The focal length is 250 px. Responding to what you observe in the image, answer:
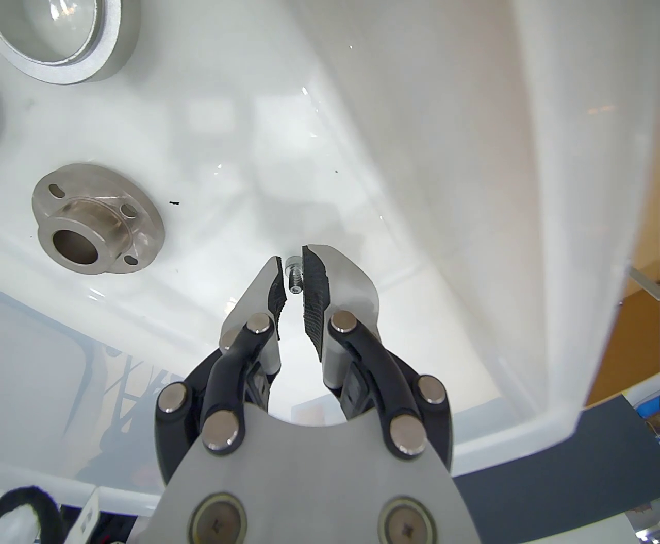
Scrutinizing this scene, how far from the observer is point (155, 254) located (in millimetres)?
127

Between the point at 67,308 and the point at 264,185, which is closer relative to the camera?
the point at 264,185

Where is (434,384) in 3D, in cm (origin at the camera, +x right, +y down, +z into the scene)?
(3.5, 3.6, 7.1)

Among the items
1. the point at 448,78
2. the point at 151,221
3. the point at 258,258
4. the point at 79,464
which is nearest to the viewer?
the point at 448,78

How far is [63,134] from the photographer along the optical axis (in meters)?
0.094

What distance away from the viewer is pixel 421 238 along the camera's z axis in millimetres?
140

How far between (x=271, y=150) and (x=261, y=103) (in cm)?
1.8

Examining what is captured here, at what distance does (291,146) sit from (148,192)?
2.74 inches

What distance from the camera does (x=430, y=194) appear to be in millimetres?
123

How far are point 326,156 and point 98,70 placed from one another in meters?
0.084

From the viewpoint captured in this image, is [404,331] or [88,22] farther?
[404,331]

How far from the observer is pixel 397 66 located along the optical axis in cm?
8.8

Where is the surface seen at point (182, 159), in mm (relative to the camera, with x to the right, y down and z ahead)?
(-58, -45, 106)

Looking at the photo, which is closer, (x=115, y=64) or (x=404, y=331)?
(x=115, y=64)

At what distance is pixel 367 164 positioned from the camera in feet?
0.372

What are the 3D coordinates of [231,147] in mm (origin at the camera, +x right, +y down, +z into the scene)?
(-36, -50, 105)

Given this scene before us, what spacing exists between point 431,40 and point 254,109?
0.071 m

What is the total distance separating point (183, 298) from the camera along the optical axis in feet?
0.523

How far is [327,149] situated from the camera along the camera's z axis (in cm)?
10.8

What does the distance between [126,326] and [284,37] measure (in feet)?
0.645

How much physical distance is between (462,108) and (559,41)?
1.80 inches

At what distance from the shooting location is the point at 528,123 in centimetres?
10.3

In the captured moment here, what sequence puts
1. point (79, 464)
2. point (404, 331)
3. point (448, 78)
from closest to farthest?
point (448, 78), point (404, 331), point (79, 464)
